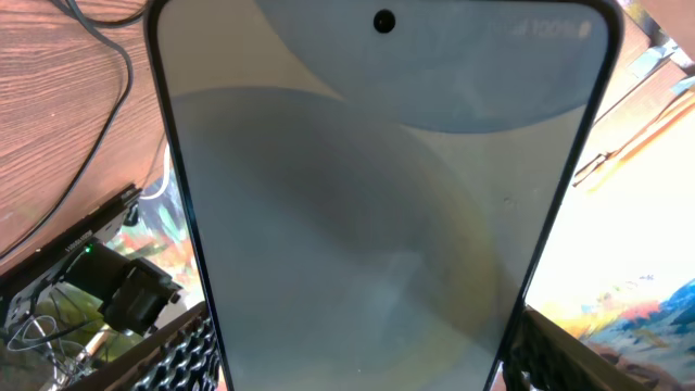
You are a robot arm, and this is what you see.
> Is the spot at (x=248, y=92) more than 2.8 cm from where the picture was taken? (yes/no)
Yes
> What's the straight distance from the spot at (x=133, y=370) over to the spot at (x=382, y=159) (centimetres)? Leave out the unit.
6.1
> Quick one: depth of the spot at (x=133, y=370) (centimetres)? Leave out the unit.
6.5
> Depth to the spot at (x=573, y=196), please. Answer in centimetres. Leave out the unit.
95.5
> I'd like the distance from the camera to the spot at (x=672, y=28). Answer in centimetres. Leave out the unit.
68.8
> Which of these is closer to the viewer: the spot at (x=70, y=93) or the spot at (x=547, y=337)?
spot at (x=547, y=337)
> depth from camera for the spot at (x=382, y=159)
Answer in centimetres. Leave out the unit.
6.5
